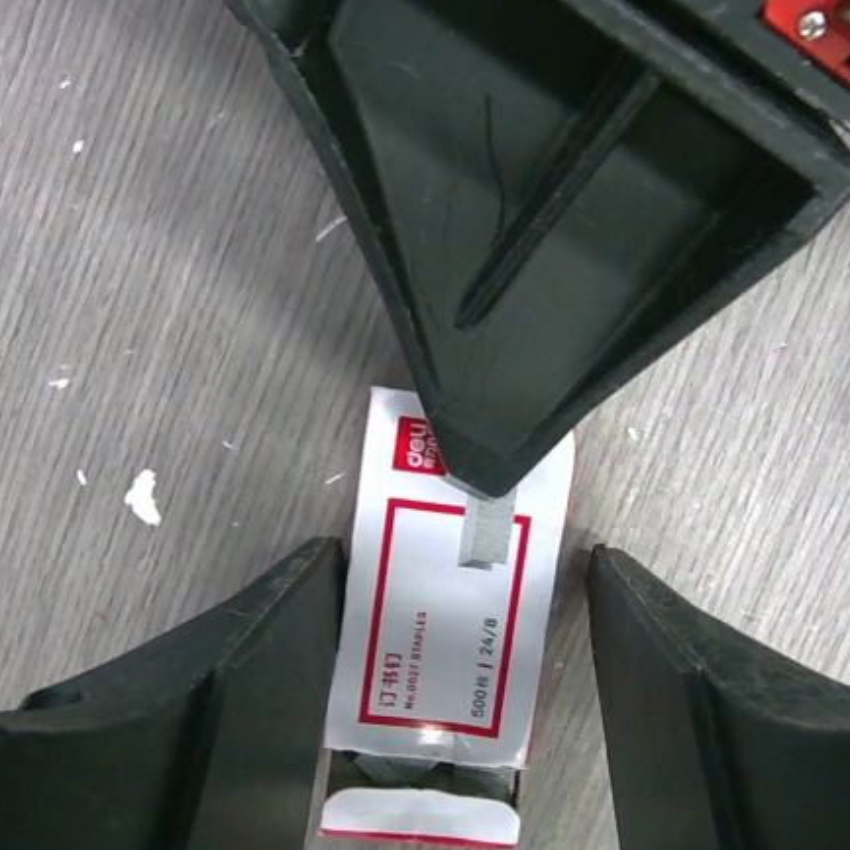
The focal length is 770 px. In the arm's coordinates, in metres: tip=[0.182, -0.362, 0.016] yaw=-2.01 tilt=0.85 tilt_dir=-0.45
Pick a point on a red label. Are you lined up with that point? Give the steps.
Red label: pixel (415, 446)
Spot straight below the gripper: (461, 555)
Error right in the image ~ -0.009 m
Error up in the image ~ 0.021 m
Image right, in the arm's axes = (cos(yaw), sin(yaw)) = (cos(-2.01), sin(-2.01)) = (-0.425, -0.905)
Image up, in the arm's axes = (-sin(yaw), cos(yaw)) = (0.905, -0.425)
Move = error right * image right + error up * image up = -0.009 * (-0.425, -0.905) + 0.021 * (0.905, -0.425) = (0.023, -0.001) m
Target = tip + move = (0.182, -0.362) + (0.023, -0.001) = (0.205, -0.363) m
Length of the move = sqrt(0.023**2 + (-0.001)**2) = 0.023 m
Lined up (within 0.02 m)? 0.023 >= 0.02, so no
